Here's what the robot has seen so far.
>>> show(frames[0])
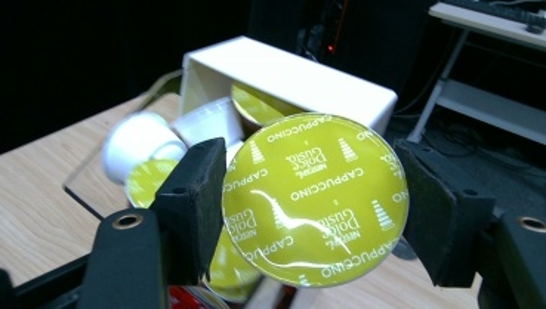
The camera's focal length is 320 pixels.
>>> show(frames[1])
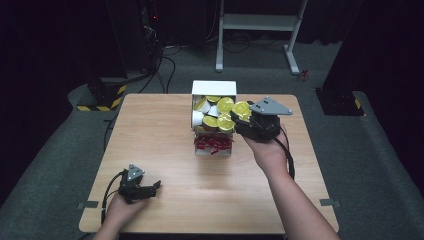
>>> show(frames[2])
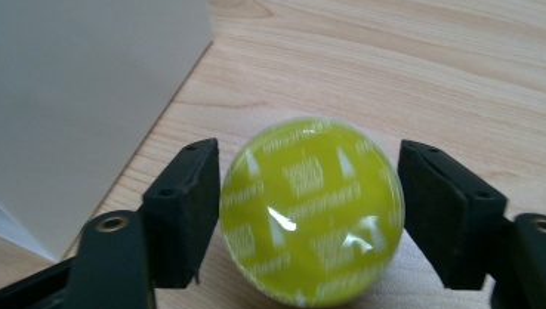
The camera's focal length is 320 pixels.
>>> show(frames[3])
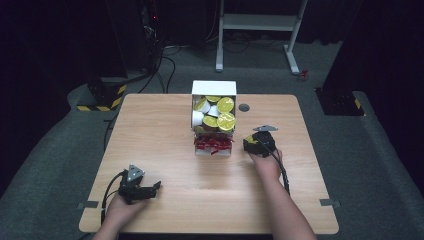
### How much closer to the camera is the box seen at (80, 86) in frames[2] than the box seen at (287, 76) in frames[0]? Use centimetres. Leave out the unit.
11.7

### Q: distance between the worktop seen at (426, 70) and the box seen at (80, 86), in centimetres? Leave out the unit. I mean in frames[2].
15.4

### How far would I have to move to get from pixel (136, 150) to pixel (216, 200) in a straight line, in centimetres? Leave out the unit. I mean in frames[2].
6.7

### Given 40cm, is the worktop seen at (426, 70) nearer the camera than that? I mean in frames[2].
Yep

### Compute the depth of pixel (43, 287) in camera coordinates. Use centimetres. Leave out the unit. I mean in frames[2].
6.5

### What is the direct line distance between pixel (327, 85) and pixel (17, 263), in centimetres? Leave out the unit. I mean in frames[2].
14.8

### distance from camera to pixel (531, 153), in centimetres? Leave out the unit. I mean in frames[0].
186.2

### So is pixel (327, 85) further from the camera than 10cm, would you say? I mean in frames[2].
Yep

